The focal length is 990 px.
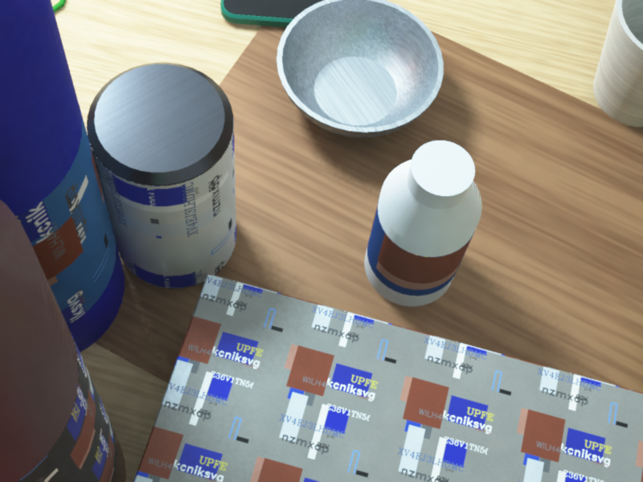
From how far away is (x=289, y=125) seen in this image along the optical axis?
59.1cm

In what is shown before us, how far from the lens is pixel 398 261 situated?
19.72 inches

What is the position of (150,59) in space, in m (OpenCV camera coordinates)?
(-0.105, -0.112, 0.607)

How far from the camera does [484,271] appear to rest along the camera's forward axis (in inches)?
21.90

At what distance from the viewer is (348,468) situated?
1.455 ft

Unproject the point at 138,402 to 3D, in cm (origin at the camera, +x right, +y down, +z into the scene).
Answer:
(-9.5, 8.4, 51.1)

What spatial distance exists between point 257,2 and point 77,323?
0.803 feet

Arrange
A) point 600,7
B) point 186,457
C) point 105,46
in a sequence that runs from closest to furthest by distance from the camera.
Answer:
point 186,457
point 105,46
point 600,7

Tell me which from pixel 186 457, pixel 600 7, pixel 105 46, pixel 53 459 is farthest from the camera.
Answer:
pixel 600 7

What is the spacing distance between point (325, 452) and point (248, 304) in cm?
8.0

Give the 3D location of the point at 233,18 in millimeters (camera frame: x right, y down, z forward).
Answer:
(-55, -139, 616)

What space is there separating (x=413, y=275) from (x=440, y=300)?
0.151 feet

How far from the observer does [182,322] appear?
531 mm

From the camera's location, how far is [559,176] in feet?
1.928

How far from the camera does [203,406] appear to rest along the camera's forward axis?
452 millimetres

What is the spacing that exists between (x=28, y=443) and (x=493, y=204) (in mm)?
333

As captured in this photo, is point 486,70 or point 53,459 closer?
point 53,459

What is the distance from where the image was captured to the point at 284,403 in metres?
0.455

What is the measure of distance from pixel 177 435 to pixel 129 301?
0.366ft

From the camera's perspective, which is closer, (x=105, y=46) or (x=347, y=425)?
(x=347, y=425)

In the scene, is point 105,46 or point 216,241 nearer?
point 216,241

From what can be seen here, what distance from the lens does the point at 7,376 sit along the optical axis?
0.277 metres

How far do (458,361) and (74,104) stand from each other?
0.701 ft
